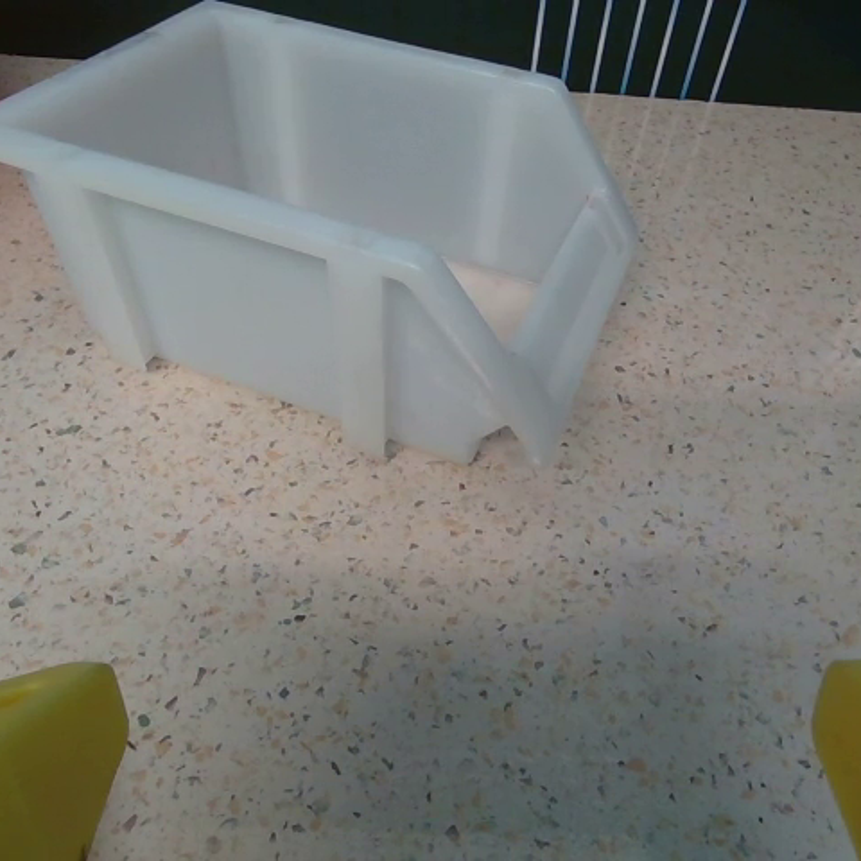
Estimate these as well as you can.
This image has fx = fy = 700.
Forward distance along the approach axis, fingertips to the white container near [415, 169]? 22.1 cm
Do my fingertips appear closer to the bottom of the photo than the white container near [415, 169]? Yes
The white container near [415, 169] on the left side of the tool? Yes
